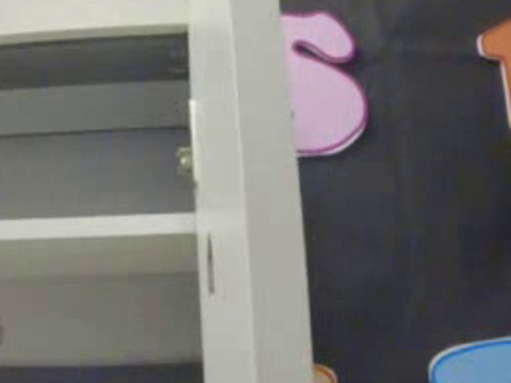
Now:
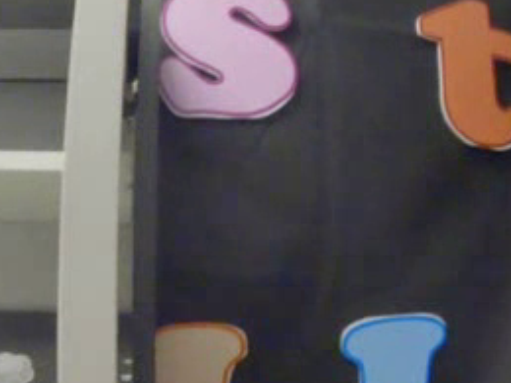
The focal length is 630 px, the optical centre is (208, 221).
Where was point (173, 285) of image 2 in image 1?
hidden
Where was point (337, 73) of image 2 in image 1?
[405, 100]
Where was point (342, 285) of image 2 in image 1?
[427, 315]
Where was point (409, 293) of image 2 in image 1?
[493, 318]
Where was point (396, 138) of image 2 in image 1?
[468, 162]
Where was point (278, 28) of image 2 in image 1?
[342, 59]
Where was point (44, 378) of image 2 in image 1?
out of view
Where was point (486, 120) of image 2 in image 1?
out of view
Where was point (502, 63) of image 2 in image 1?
out of view
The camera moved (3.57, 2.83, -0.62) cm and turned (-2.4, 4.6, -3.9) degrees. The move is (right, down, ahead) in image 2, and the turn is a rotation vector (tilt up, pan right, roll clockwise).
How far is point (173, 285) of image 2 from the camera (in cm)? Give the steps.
In image 1: hidden, so can't triangulate
Estimated depth ≈ 75.5 cm
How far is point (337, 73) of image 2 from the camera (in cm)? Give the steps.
In image 1: (405, 100)
Lens distortion: too large to triangulate
Estimated depth ≈ 81.2 cm
